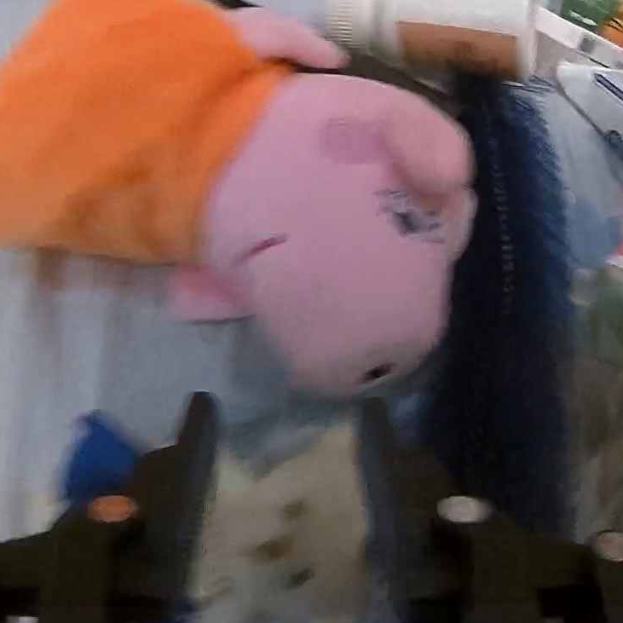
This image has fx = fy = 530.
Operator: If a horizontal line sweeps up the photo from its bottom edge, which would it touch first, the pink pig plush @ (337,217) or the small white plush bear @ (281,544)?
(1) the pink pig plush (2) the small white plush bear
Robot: 2
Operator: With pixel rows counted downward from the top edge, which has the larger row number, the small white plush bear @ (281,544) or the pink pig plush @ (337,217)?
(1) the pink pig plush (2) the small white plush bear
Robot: 2
